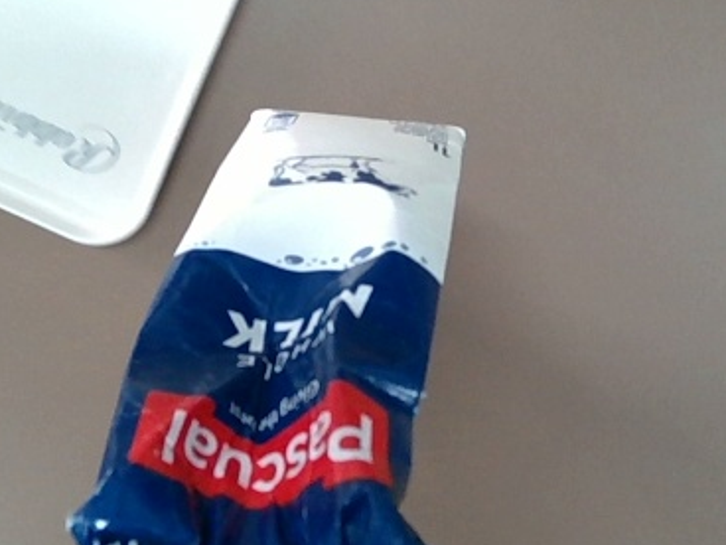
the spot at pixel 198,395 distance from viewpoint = 13 centimetres
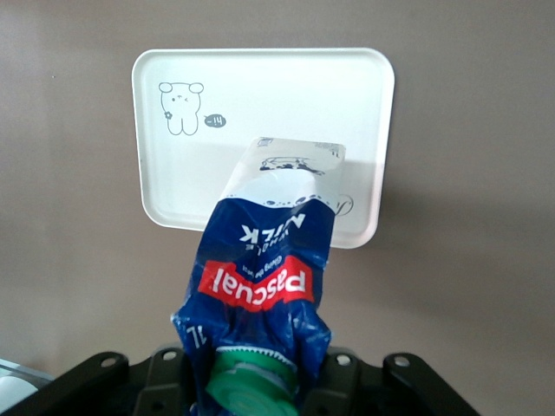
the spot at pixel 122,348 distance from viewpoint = 56 centimetres
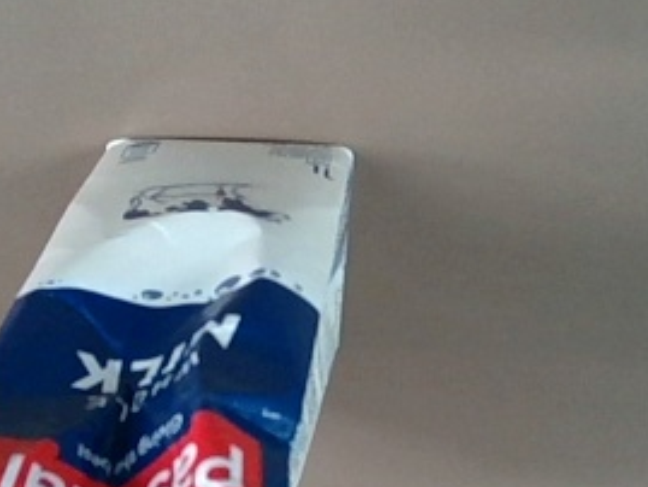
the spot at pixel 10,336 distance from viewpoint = 17 centimetres
